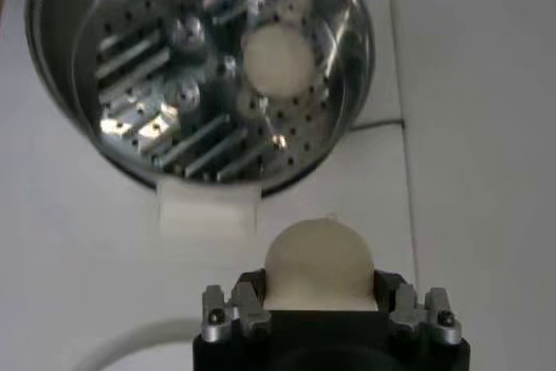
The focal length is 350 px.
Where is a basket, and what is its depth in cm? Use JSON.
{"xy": [199, 90], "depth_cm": 36.7}
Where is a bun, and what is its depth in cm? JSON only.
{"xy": [316, 264], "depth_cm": 21.2}
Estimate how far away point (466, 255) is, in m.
0.425
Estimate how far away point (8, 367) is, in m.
0.397
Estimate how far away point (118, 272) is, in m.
0.442
